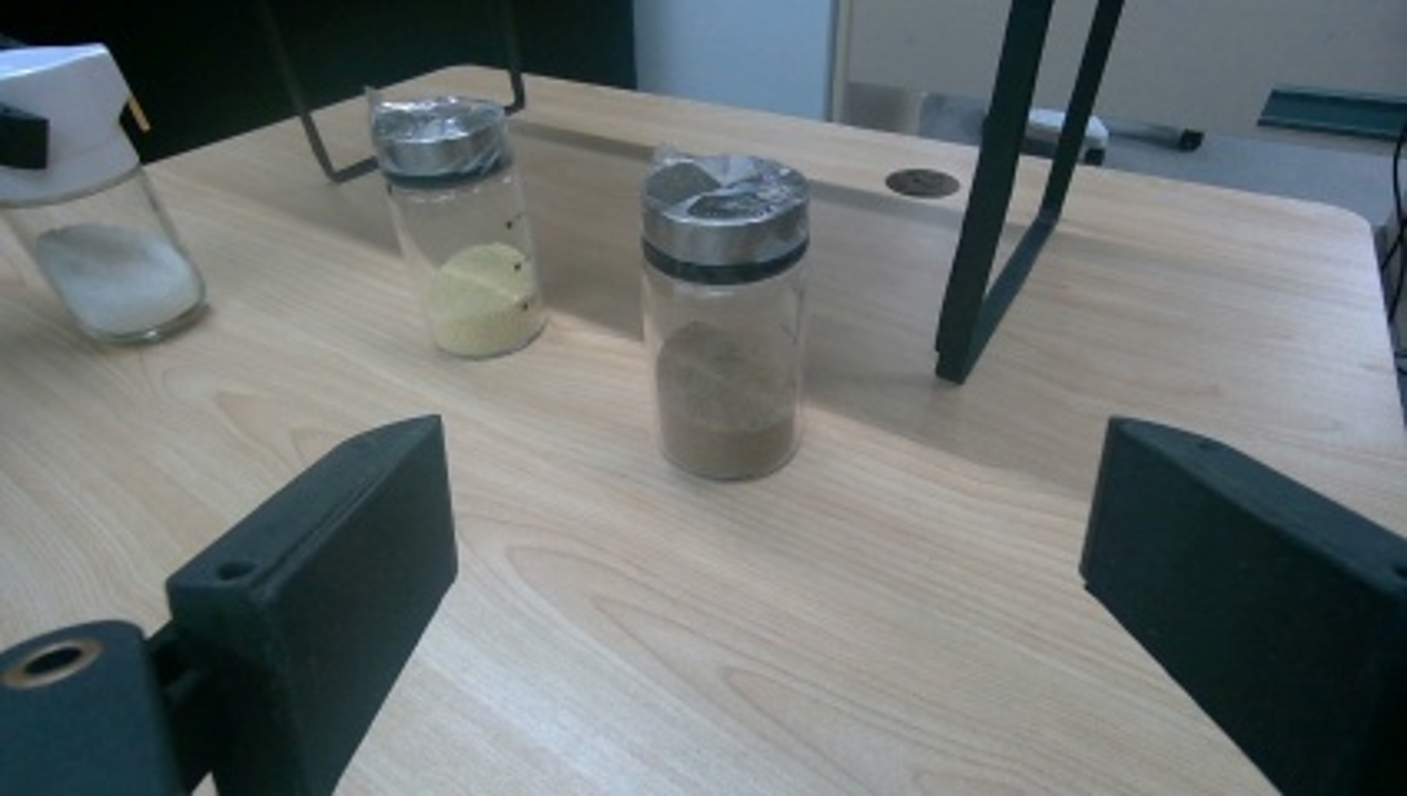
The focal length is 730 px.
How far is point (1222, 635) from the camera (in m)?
0.076
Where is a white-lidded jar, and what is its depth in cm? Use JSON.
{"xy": [91, 200], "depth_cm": 39.4}
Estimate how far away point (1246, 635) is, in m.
0.073
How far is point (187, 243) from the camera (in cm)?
56.1
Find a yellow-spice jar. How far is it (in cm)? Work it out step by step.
Position in the image: (462, 223)
Edges: (433, 98), (487, 357)
Size in the image = sqrt((487 - 433)^2 + (357 - 98)^2) = 265 px
Real size ≈ 13.7 cm
Depth = focal length * real size / size in the image = 730 * 13.7 / 265 = 37.7 cm
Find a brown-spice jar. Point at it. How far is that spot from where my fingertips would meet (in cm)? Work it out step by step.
Where the fingertips would meet: at (759, 442), depth ≈ 11.2 cm
Brown-spice jar: at (725, 316), depth ≈ 27.8 cm
Ahead = object depth - fingertip depth = 27.8 - 11.2 = 16.6 cm
Right of the fingertips ≈ 0.0 cm
Down from the fingertips ≈ -3.9 cm
Total distance = sqrt(ahead^2 + right^2 + down^2) = sqrt(16.6^2 + 0.0^2 + (-3.9)^2) = 17.1 cm
